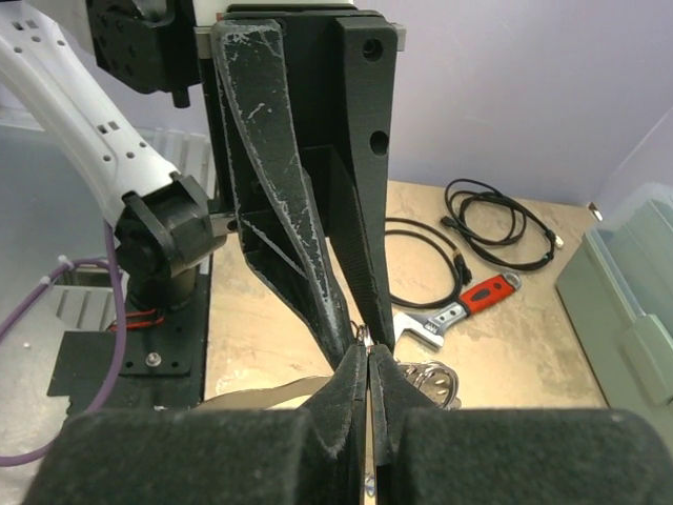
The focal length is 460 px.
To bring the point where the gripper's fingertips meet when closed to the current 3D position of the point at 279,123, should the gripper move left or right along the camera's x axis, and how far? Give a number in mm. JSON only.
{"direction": "left", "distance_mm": 30}

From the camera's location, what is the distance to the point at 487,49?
0.644 meters

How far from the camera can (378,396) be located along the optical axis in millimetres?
95

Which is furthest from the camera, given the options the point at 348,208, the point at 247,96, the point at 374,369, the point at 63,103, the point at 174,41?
the point at 63,103

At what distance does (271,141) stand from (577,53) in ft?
2.262

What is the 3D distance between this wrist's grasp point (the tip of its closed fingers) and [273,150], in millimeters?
81

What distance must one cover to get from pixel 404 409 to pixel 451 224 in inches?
26.08

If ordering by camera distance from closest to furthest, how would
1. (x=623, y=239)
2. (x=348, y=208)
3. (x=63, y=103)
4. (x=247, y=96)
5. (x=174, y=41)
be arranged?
(x=247, y=96) → (x=348, y=208) → (x=174, y=41) → (x=63, y=103) → (x=623, y=239)

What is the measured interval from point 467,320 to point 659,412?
0.793 feet

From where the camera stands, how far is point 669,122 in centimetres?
76.5

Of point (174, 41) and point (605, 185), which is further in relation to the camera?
point (605, 185)

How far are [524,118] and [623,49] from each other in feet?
0.568

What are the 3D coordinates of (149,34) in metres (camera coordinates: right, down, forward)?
(-0.100, -0.117, 0.254)

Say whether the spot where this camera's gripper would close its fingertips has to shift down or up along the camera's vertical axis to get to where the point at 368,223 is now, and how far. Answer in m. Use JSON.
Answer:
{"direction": "up", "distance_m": 0.048}

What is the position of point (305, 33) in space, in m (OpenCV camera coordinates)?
(-0.011, -0.077, 0.161)

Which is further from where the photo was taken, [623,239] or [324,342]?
[623,239]

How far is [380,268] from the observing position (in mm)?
170

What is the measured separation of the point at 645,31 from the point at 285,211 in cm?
75.6

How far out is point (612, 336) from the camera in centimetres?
55.7

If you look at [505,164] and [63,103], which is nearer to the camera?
[63,103]

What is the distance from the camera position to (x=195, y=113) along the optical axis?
2.317 feet

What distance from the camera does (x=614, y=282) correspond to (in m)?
0.557

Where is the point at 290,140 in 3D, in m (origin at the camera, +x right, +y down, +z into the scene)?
(-0.016, -0.039, 0.162)

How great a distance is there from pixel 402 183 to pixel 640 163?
466mm

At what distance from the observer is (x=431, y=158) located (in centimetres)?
77.0

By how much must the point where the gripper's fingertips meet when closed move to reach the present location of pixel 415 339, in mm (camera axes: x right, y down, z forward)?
(89, 70, 416)

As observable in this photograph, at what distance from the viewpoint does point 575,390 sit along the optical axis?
1.864 feet
